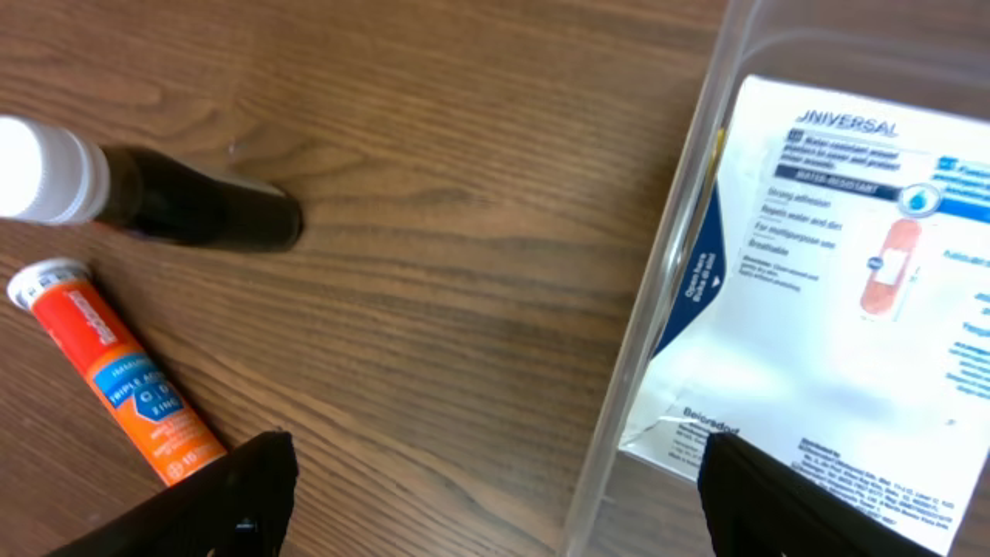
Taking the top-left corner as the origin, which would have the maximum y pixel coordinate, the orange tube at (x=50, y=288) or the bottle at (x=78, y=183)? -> the orange tube
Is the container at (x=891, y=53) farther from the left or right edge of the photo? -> left
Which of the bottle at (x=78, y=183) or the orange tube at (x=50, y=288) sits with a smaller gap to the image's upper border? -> the bottle
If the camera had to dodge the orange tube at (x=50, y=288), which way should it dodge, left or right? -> right
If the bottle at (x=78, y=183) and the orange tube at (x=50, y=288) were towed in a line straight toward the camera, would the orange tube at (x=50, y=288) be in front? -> no
